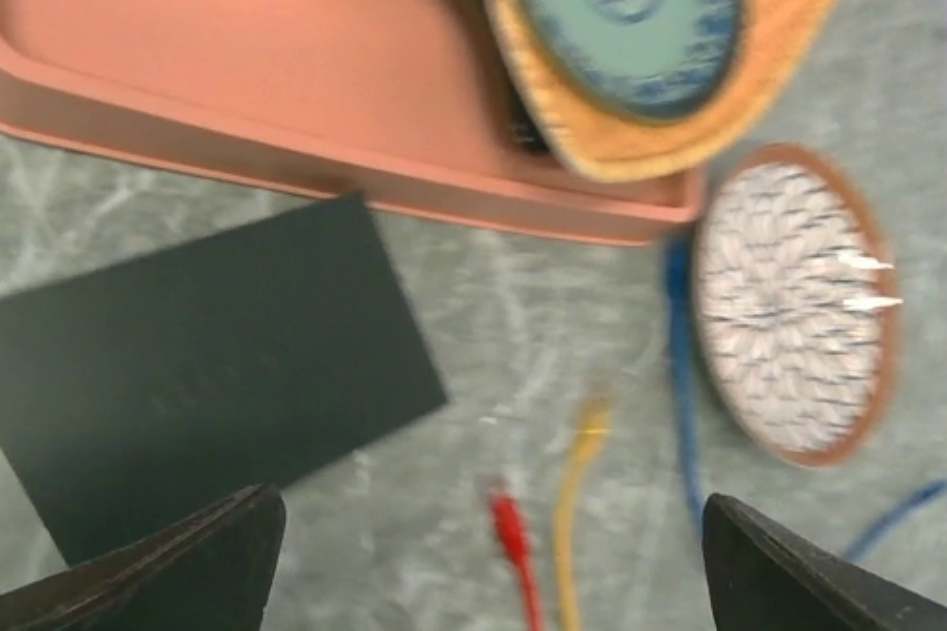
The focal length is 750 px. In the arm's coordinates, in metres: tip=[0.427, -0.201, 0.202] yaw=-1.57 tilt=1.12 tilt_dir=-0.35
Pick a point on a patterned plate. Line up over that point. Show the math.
Patterned plate: at (643, 27)
Going straight down, the gripper lands at: (237, 506)
Offset right in the image ≈ 0.155 m
Offset up in the image ≈ 0.231 m
Image right, in the arm's axes = (cos(yaw), sin(yaw)) = (cos(-1.57), sin(-1.57)) = (0.001, -1.000)
Image up, in the arm's axes = (-sin(yaw), cos(yaw)) = (1.000, 0.001)
Move = offset right · image right + offset up · image up = 0.155 · (0.001, -1.000) + 0.231 · (1.000, 0.001) = (0.231, -0.155) m
Goal = tip + move = (0.427, -0.201) + (0.231, -0.155) = (0.658, -0.356) m
Length of the move = √(0.231² + (-0.155)²) = 0.278 m
Already lined up (within 0.02 m)? 0.278 ≥ 0.02, so no
